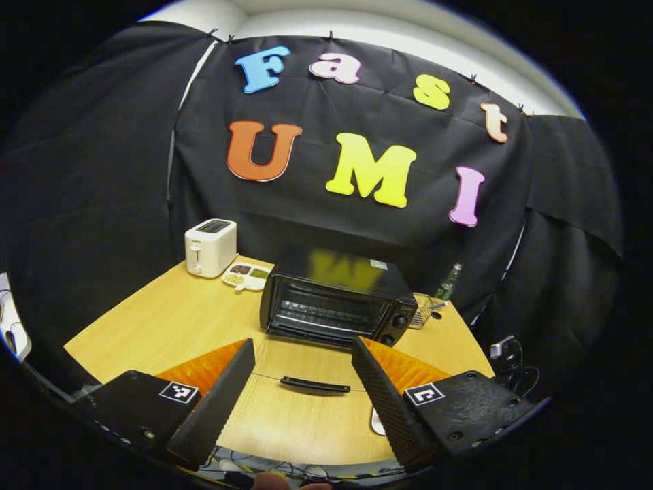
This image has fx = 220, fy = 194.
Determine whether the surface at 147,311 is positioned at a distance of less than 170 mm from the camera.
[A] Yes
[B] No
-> [B] No
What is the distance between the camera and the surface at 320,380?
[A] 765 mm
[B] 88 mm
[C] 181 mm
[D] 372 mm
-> [D] 372 mm
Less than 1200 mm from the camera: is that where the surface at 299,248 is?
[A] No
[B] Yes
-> [B] Yes
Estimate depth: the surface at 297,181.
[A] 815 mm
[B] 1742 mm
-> [A] 815 mm
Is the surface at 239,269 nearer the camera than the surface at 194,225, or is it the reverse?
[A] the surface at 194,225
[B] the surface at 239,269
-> [B] the surface at 239,269
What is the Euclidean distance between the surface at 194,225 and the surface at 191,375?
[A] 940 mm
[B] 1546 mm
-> [A] 940 mm
